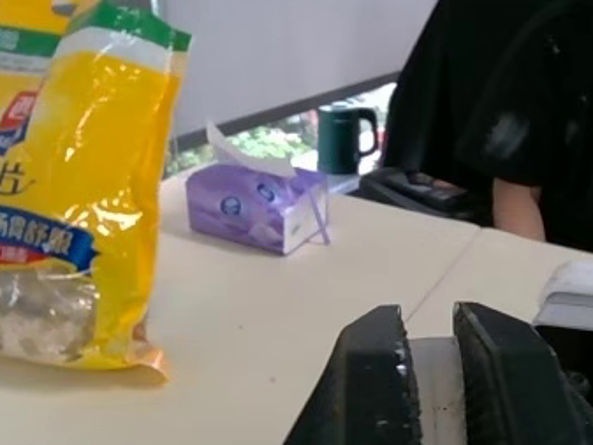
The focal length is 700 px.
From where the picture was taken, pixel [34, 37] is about 23 inches away.
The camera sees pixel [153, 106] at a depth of 21 inches.
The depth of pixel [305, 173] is 29 inches.
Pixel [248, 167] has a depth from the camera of 28 inches.
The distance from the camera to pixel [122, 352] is 20 inches.
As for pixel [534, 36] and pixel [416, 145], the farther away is pixel [416, 145].
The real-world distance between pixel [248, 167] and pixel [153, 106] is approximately 8 inches.
